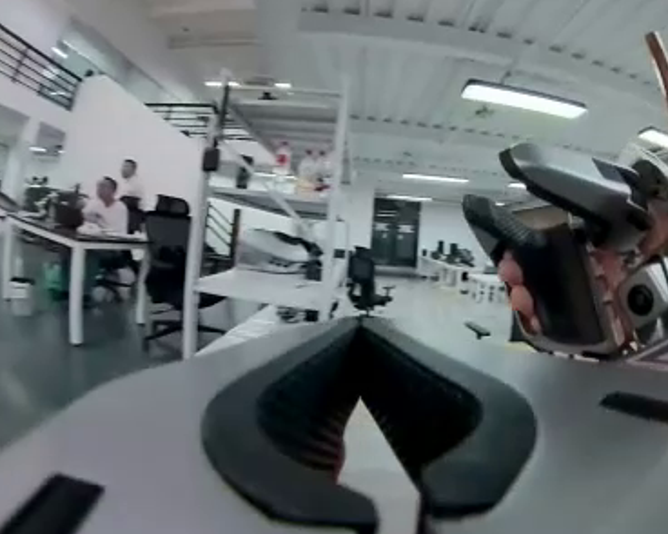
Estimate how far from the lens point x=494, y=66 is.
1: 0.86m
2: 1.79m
2: 1.79m
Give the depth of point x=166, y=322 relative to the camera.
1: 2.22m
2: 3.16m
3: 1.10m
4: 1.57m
1: 2.22m
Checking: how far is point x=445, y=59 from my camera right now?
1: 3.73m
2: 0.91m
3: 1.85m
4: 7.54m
3: 1.85m
